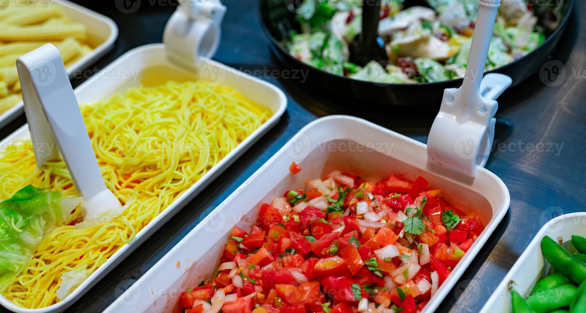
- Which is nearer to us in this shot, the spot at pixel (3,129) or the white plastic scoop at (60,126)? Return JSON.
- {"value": "white plastic scoop at (60,126)"}
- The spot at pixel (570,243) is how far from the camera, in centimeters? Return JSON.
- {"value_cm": 52.3}
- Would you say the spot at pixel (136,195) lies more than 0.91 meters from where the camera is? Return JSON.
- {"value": false}
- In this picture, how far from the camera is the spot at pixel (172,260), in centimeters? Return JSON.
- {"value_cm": 52.3}
